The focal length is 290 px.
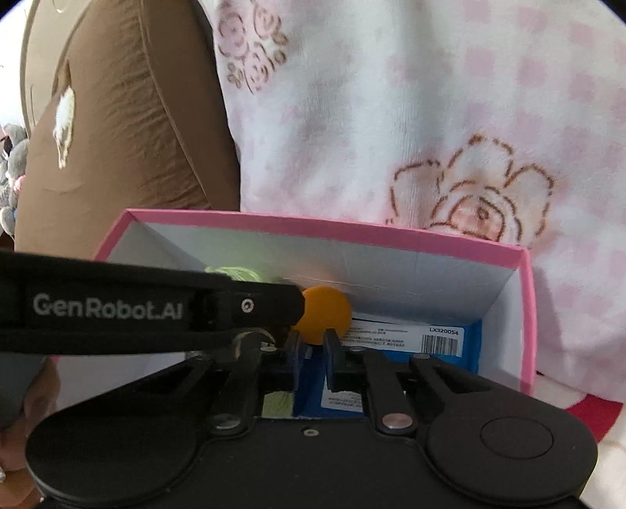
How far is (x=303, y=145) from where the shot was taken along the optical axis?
0.151m

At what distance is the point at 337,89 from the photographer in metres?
0.119

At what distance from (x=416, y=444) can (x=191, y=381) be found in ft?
0.181

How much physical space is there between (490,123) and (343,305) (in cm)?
12.4

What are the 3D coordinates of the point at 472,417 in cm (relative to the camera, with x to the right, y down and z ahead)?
(3.5, 3.2, 5.0)

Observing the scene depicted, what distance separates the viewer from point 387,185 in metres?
0.134

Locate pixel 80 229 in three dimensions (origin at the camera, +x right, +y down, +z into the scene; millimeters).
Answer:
(-260, -46, 252)

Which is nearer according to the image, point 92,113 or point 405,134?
point 405,134

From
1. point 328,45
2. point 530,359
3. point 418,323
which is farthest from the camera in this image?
point 418,323

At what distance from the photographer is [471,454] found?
0.131 ft

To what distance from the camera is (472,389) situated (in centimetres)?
6.6

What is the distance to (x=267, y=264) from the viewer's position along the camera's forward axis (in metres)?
0.176

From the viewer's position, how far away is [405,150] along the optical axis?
0.120 meters

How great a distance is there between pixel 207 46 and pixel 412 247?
21.6cm

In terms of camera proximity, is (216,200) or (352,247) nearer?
(352,247)

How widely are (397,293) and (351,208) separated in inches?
2.09

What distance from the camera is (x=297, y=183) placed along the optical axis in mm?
168

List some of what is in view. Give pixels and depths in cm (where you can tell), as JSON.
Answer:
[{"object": "orange ball", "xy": [326, 312], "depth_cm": 16.2}, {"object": "blue packet", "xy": [430, 336], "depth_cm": 15.6}, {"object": "yarn", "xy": [234, 274]}]
